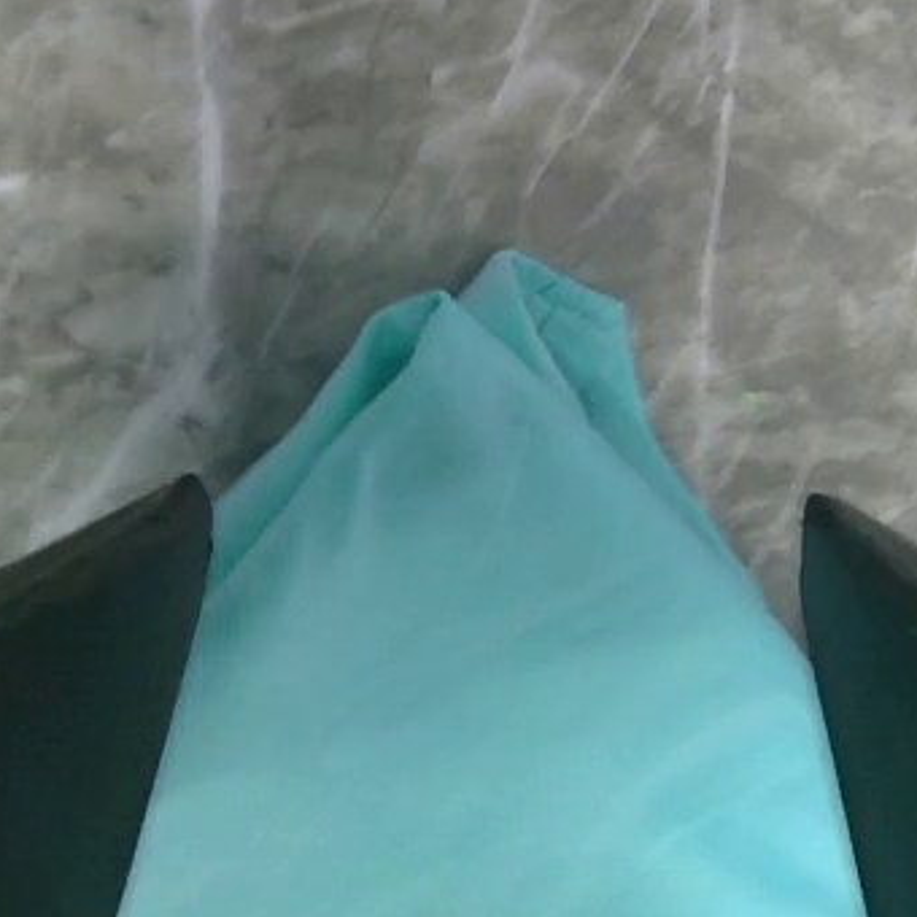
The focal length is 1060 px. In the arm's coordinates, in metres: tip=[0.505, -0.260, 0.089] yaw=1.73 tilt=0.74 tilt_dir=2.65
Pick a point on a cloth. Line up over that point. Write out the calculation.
Cloth: pixel (503, 729)
Going straight down, the gripper lands at: (348, 382)
Offset right in the image ≈ 0.016 m
Offset up in the image ≈ -0.062 m
Image right, in the arm's axes = (cos(yaw), sin(yaw)) = (cos(1.73), sin(1.73)) = (-0.159, 0.987)
Image up, in the arm's axes = (-sin(yaw), cos(yaw)) = (-0.987, -0.159)
Move = offset right × image right + offset up × image up = 0.016 × (-0.159, 0.987) + (-0.062) × (-0.987, -0.159) = (0.059, 0.026) m
Target = tip + move = (0.505, -0.260) + (0.059, 0.026) = (0.564, -0.234) m
Length of the move = √(0.059² + 0.026²) = 0.064 m
Lined up to begin with (within 0.02 m)? 0.064 ≥ 0.02, so no
